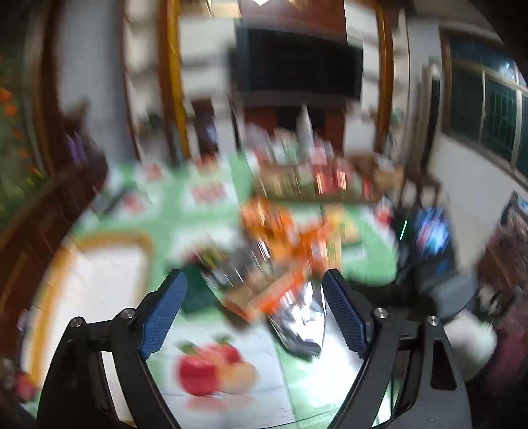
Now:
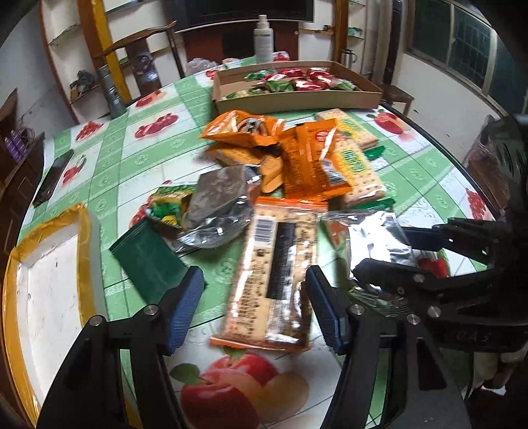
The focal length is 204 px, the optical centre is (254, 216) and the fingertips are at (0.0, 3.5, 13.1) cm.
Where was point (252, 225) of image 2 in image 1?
[257, 274]
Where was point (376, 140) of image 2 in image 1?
[359, 237]
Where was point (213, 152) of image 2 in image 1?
[245, 226]
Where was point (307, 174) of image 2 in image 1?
[301, 254]
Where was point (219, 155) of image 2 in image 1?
[248, 230]
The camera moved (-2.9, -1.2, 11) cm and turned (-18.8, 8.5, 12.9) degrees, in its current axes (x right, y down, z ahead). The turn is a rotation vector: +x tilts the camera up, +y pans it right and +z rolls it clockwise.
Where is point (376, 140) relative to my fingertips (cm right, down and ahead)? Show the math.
Same point in image 1: (359, 237)
Lens distortion: too large to triangulate
Estimated depth: about 21.5 cm
Right of the camera: about 15.7 cm
Down from the camera: about -9.8 cm
From the fingertips = (right, down, depth) - fingertips = (15.7, -9.8, 21.5) - (0.0, 3.5, 13.1) = (15.7, -13.3, 8.4) cm
Is that point where the fingertips would close? no
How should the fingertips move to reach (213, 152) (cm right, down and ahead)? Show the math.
Same point in image 1: (245, 226)
Lens distortion: too large to triangulate
Estimated depth: about 22.3 cm
Right of the camera: about -4.7 cm
Down from the camera: about -7.4 cm
From the fingertips = (right, down, depth) - fingertips = (-4.7, -7.4, 22.3) - (0.0, 3.5, 13.1) = (-4.7, -10.9, 9.2) cm
Is that point where the fingertips would close? no
